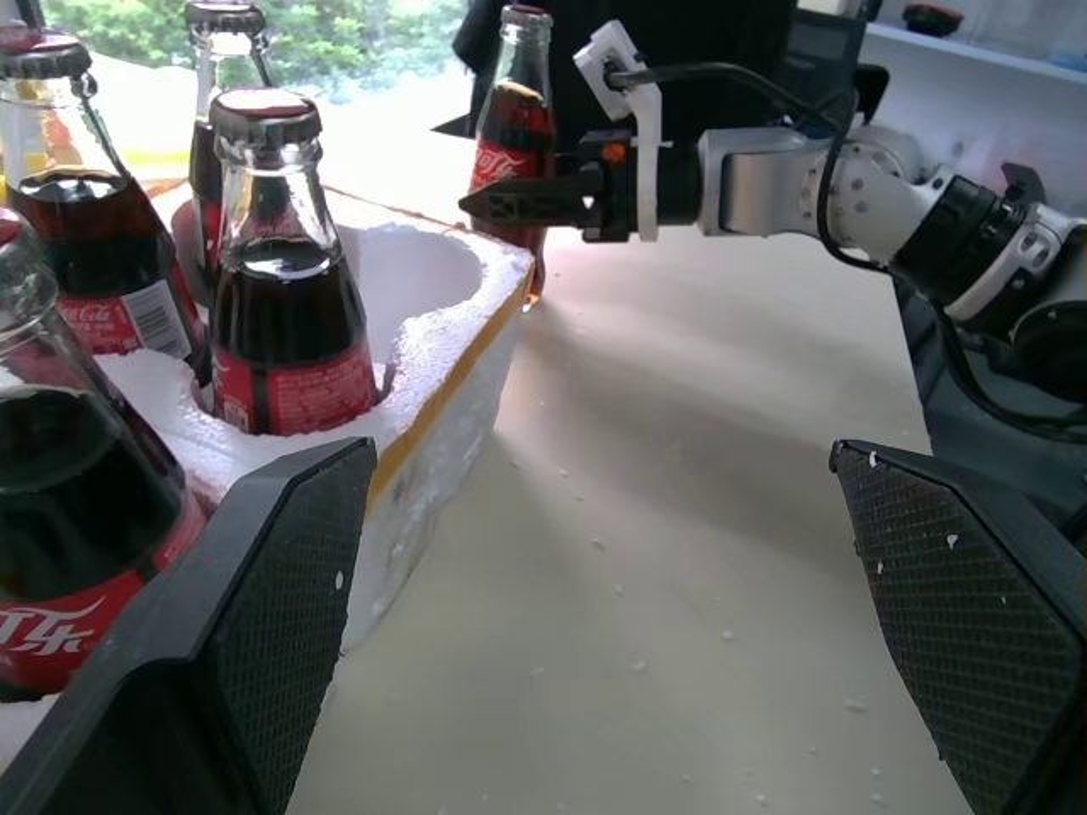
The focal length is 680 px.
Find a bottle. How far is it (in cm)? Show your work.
Position in the image: (289, 318)
Edge pixels: (282, 90), (297, 431)
Apparent size = √((297 - 282)² + (431 - 90)²) = 341 px
True size ≈ 9.7 cm
Depth = focal length · true size / apparent size = 680 · 9.7 / 341 = 19.3 cm
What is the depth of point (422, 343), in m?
0.24
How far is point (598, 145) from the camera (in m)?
0.38
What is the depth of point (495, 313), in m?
0.26
